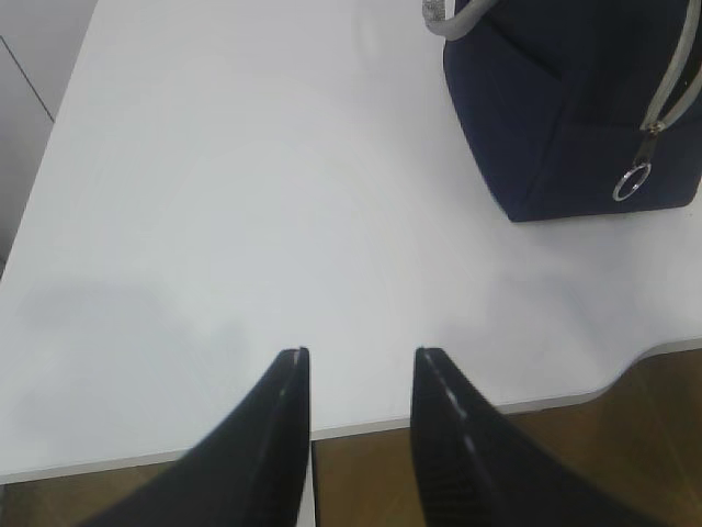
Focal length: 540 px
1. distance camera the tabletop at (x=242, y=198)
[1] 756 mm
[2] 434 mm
2
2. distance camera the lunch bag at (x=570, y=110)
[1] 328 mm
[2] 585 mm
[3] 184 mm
1
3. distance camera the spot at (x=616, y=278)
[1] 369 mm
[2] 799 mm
1
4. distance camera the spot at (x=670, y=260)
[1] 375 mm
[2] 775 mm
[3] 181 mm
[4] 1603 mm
1
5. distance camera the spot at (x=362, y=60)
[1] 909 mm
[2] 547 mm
2
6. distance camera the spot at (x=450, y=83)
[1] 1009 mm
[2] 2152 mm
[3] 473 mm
3
